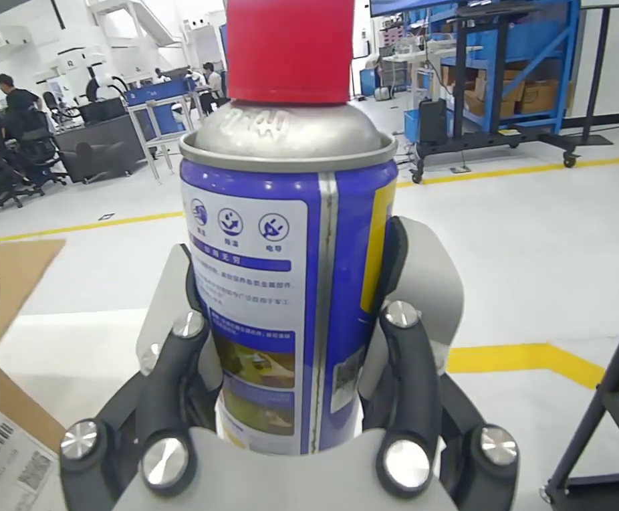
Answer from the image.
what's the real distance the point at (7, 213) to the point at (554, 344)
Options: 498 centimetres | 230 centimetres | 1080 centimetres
498 centimetres
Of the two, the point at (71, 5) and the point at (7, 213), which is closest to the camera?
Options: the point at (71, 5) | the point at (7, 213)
the point at (7, 213)
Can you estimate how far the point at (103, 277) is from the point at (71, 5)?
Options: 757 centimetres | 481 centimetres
481 centimetres
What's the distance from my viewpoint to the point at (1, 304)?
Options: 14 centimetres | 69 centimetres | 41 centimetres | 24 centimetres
24 centimetres
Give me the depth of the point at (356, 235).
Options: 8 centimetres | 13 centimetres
8 centimetres
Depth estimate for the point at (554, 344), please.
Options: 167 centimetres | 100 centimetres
100 centimetres
